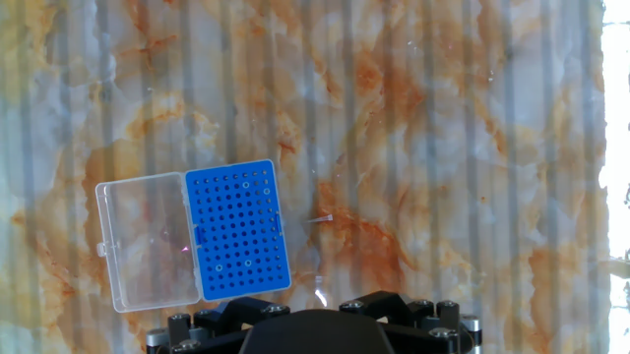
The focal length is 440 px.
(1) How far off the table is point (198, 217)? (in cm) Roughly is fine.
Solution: 4 cm.
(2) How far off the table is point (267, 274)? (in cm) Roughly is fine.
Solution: 3 cm.
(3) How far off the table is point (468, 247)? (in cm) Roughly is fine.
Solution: 0 cm.
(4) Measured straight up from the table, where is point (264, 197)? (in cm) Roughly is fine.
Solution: 4 cm.
